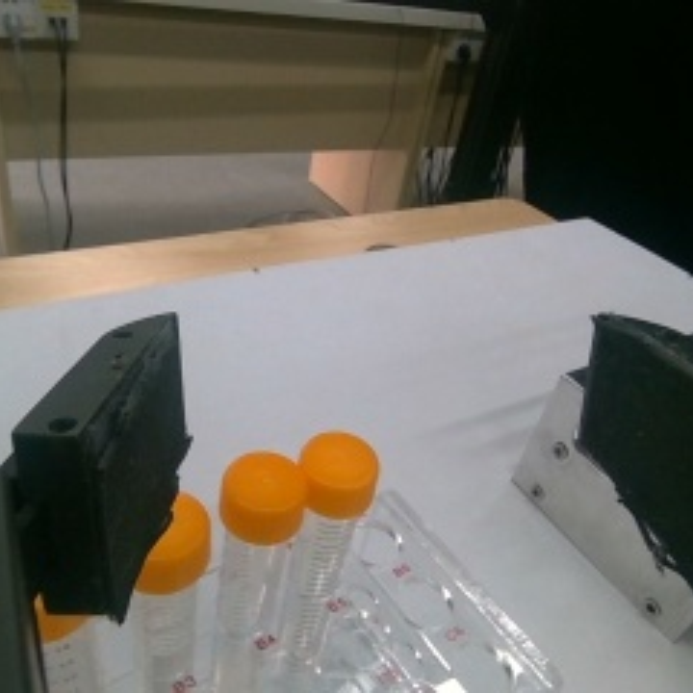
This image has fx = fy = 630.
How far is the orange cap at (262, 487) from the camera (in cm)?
14.9
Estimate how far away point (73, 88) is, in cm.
138.8
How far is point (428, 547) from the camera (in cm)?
20.2
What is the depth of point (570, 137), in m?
1.409
